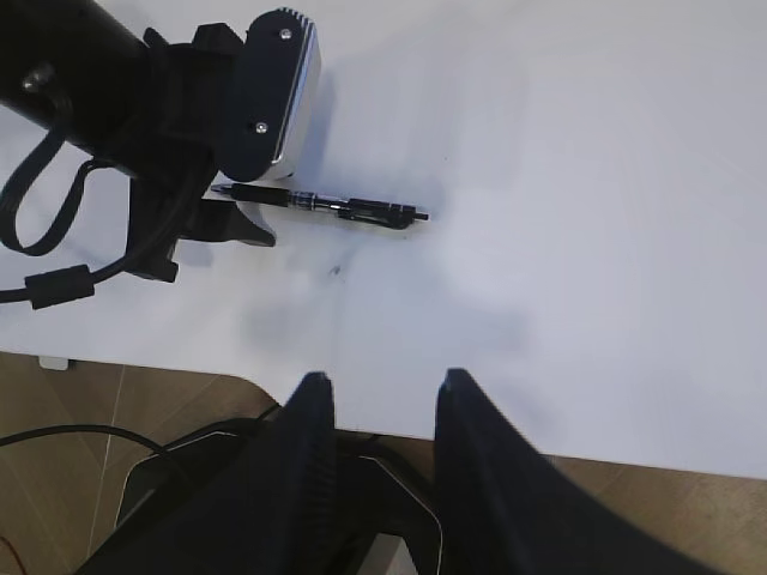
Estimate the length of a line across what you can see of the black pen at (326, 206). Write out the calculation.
True span ~ 14.0 cm
Edges: (219, 192), (424, 220)
Apparent span = sqrt((424 - 219)**2 + (220 - 192)**2) = 207 px
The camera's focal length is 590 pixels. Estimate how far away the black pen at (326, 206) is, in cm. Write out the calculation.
Depth = focal length * true span / apparent span = 590 * 14.0 / 207 = 39.9 cm
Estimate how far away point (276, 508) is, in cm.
7.2
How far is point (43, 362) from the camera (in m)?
1.203
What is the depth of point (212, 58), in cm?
24.7
